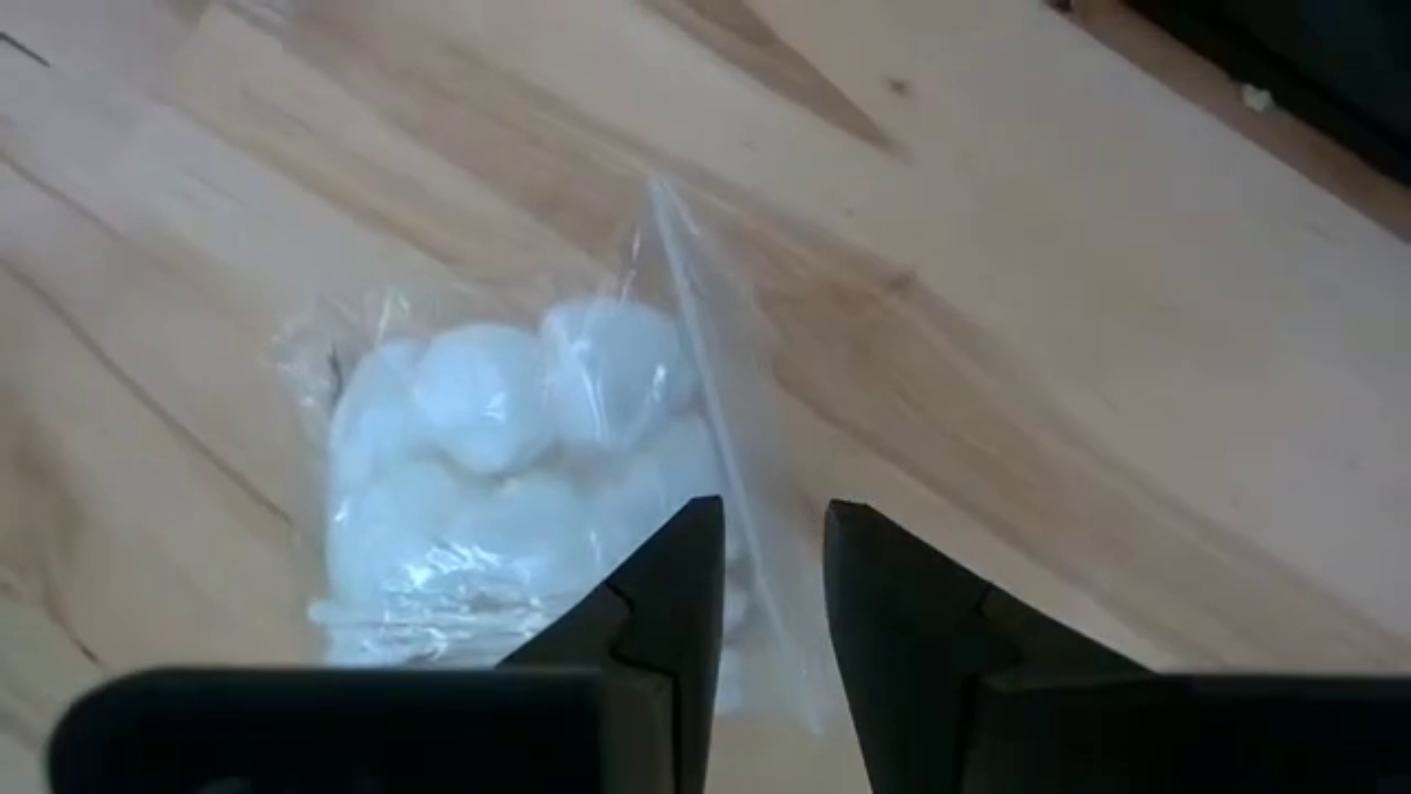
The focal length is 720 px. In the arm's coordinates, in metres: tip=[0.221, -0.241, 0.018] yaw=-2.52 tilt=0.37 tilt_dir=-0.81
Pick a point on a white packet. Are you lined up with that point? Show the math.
White packet: pixel (519, 497)
Spot straight below the gripper: (768, 496)
Offset right in the image ≈ -0.047 m
Offset up in the image ≈ 0.001 m
Image right, in the arm's axes = (cos(yaw), sin(yaw)) = (cos(-2.52), sin(-2.52)) = (-0.813, -0.582)
Image up, in the arm's axes = (-sin(yaw), cos(yaw)) = (0.582, -0.813)
Move = offset right * image right + offset up * image up = -0.047 * (-0.813, -0.582) + 0.001 * (0.582, -0.813) = (0.039, 0.027) m
New position = tip + move = (0.221, -0.241) + (0.039, 0.027) = (0.260, -0.214) m
Length of the move = sqrt(0.039^2 + 0.027^2) = 0.047 m
Lined up (within 0.02 m)? 0.047 >= 0.02, so no
